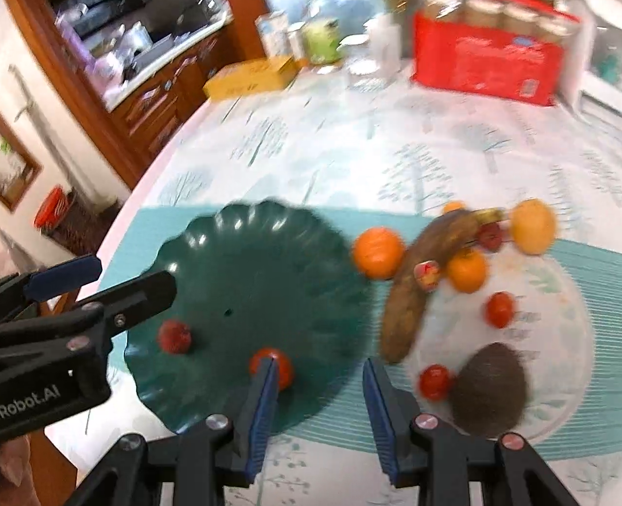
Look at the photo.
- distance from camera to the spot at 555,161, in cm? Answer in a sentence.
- The depth of the spot at 555,161 is 30.8cm.
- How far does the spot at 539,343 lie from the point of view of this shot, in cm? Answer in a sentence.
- The depth of the spot at 539,343 is 19.6cm.
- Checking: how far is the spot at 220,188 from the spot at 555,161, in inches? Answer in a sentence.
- The spot at 555,161 lies at a distance from the spot at 220,188 of about 19.0in.
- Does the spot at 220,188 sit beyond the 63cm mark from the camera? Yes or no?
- No.
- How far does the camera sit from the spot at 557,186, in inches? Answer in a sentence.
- The spot at 557,186 is at a depth of 11.1in.
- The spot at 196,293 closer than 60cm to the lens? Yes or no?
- Yes.
